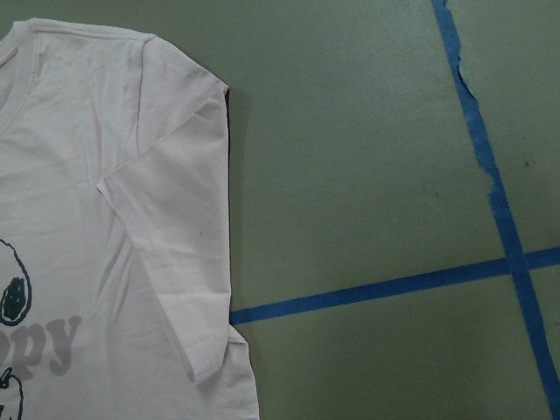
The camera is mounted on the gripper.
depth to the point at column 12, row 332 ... 34 cm
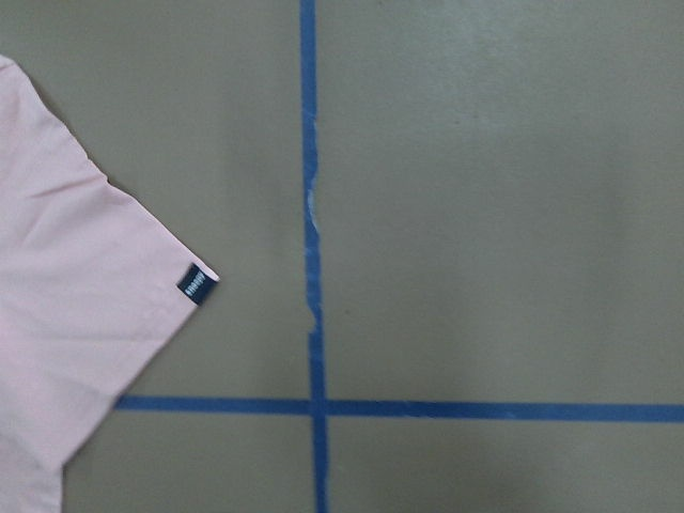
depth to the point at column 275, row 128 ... 31 cm
